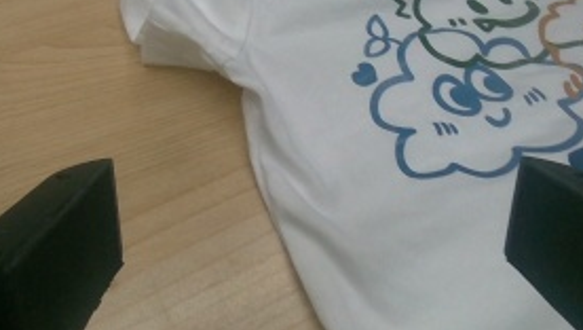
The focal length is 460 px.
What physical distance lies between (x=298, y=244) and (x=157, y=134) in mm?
77

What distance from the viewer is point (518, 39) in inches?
9.92

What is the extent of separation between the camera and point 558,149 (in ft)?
0.70

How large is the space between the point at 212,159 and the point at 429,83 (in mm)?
114

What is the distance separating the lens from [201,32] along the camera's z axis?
8.53 inches

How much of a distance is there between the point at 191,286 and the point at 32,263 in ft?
0.35

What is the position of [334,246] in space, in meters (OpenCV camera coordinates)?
(0.016, 0.031, 0.180)

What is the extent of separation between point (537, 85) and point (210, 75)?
0.16m

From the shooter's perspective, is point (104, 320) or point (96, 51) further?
point (96, 51)

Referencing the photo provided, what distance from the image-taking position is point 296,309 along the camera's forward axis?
0.17 metres

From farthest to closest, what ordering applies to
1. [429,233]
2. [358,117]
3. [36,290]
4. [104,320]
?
[358,117]
[429,233]
[104,320]
[36,290]

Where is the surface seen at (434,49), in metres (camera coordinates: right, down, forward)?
(0.074, -0.060, 0.241)

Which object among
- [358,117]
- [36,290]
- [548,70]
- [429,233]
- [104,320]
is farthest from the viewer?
[548,70]

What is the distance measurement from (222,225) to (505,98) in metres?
0.15

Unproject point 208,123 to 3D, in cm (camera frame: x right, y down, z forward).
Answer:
(-3.7, -1.8, 20.1)

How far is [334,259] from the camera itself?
17.7 centimetres

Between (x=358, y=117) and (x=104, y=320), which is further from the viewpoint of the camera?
(x=358, y=117)

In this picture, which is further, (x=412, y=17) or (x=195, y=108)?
(x=412, y=17)

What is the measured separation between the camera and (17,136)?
0.614ft

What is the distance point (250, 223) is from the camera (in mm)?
181

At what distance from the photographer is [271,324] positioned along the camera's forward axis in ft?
0.54

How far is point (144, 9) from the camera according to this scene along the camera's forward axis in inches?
8.88
